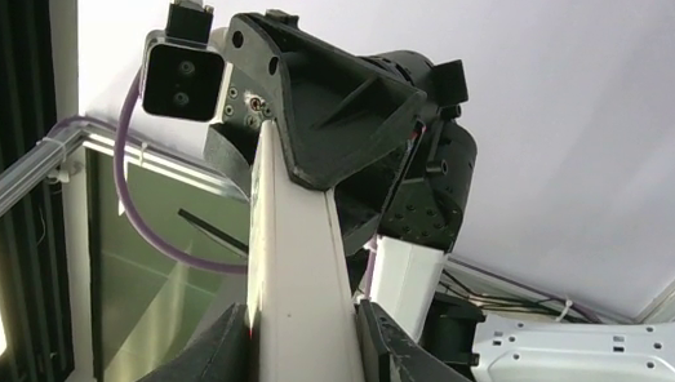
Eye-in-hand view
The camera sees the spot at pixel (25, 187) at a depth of 73.7 cm.
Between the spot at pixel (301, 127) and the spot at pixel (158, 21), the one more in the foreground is the spot at pixel (301, 127).
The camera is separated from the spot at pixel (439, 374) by 9.0 cm.
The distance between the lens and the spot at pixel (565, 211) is 78.1 cm.
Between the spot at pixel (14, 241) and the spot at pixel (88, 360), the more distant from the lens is the spot at pixel (88, 360).
